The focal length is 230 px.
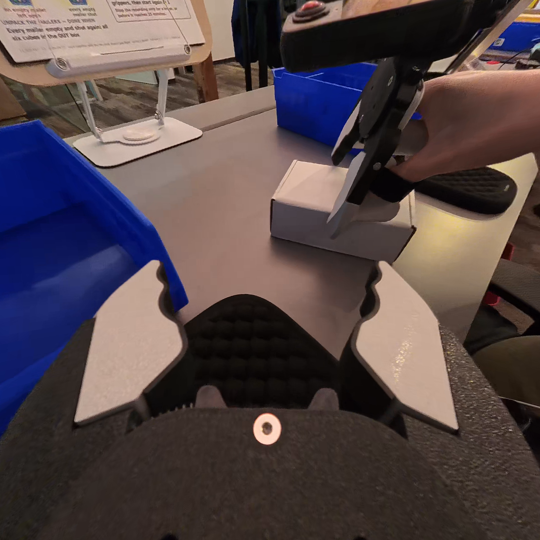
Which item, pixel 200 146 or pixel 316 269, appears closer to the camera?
pixel 316 269

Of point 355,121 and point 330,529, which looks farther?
point 355,121

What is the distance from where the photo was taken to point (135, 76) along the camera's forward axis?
11.625 feet

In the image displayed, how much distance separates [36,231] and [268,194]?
0.318 meters

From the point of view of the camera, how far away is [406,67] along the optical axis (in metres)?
0.151

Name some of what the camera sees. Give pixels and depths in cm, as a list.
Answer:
- closed white mailer box [306,204]: 24.9 cm
- grey table [219,189]: 36.6 cm

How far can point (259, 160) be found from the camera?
0.432 m

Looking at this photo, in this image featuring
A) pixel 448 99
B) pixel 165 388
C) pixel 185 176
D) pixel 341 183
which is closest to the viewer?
pixel 165 388

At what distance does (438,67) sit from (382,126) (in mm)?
775

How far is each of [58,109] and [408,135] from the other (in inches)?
162.18

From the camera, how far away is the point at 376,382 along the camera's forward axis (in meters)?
0.063

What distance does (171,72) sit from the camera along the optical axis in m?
3.482

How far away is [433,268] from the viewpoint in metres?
0.265

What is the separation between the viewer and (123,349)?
0.070 m

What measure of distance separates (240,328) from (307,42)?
0.213m

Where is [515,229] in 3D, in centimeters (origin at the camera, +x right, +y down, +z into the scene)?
(147.3, -24.3, 136.2)

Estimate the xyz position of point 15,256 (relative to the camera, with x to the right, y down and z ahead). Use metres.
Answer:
(-0.301, -0.015, 0.268)

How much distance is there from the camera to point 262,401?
16.3cm
